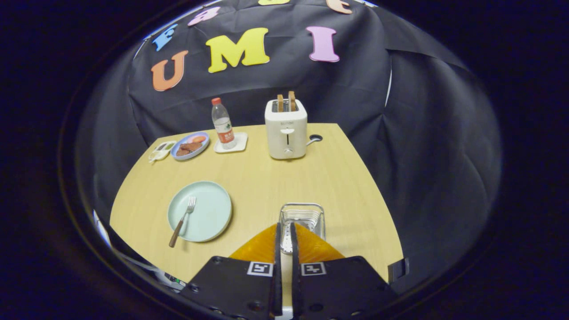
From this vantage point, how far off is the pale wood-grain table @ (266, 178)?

~41.8 centimeters

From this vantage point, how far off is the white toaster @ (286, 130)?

~39.2 centimeters

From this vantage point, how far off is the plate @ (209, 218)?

~29.5 centimeters

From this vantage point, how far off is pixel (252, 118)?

~77.9 centimeters

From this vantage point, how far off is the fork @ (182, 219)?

~25.7 centimeters

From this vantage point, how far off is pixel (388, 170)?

~76.4 centimeters

